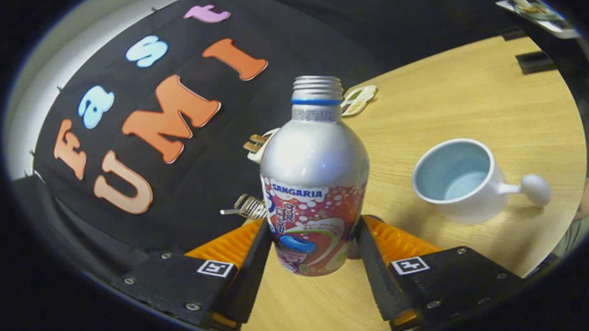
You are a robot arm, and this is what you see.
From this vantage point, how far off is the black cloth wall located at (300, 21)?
~60.0 cm

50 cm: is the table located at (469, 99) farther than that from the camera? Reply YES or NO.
NO

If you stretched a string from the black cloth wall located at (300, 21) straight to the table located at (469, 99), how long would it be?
~66.9 cm

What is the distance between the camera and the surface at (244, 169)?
~71.9 cm

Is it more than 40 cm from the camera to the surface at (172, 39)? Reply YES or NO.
YES

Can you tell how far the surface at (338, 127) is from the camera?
~9.7 cm

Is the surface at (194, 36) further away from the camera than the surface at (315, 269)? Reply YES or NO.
YES

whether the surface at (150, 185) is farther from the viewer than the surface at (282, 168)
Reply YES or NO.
YES

